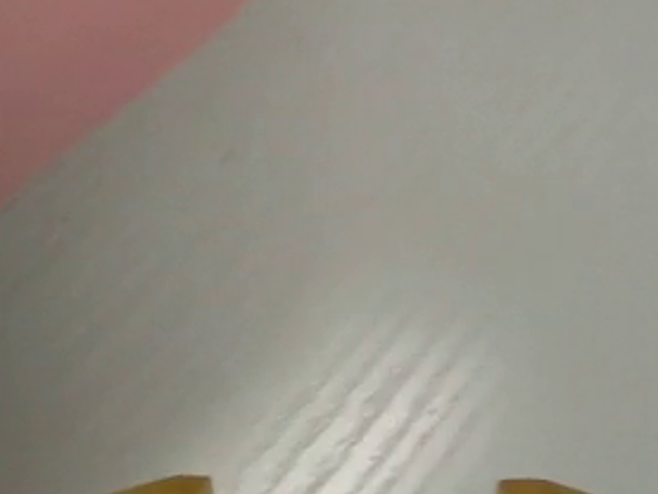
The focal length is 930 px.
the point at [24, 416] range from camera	13.0cm.
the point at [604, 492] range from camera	18.0cm.
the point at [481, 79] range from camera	17.5cm.
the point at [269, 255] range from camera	15.1cm.
